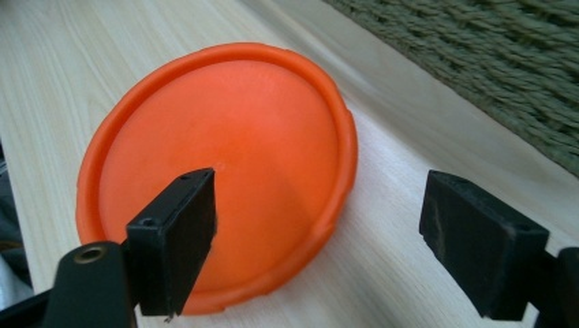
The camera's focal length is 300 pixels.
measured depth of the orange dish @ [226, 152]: 7 inches
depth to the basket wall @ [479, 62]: 5 inches
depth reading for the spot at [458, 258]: 3 inches
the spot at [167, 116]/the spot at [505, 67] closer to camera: The spot at [505, 67]
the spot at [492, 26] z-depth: 5 inches
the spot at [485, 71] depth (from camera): 6 inches
